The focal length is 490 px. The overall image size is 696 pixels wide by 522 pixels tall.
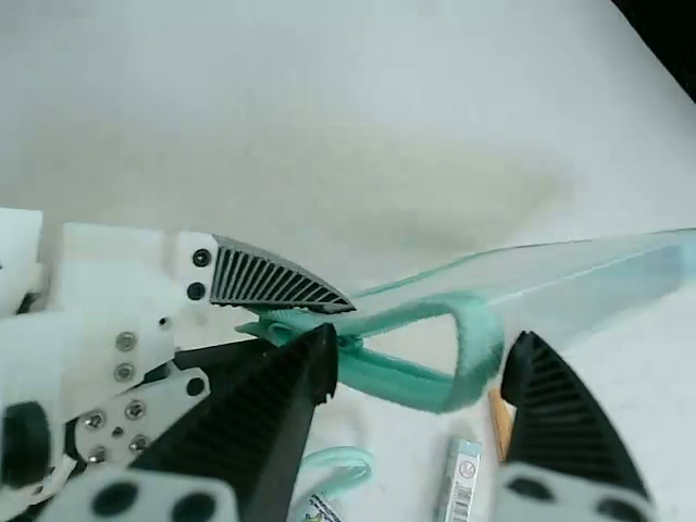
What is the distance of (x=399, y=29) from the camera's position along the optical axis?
0.36m

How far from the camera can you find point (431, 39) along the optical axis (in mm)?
360

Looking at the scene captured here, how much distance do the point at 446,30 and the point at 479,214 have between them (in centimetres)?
14.1

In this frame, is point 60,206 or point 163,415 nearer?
point 163,415

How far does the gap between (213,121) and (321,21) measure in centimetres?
10.7

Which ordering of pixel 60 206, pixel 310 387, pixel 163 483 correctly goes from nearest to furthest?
pixel 163 483 → pixel 310 387 → pixel 60 206

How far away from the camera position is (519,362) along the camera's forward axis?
112 millimetres

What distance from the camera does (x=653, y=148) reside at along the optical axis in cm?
36.1

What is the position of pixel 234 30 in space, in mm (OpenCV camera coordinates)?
(-87, -162, 345)

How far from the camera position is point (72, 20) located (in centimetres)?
33.5

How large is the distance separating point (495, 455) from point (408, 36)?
0.970ft

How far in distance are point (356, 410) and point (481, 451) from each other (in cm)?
8.3

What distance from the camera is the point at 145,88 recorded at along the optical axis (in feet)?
1.09

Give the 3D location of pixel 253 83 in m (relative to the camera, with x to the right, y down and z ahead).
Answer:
(-0.072, -0.123, 0.339)

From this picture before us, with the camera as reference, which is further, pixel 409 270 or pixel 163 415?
pixel 409 270

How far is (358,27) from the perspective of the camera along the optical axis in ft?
1.17

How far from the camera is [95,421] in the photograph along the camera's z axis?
133 millimetres

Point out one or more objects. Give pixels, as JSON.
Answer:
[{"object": "pouch", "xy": [593, 273]}]
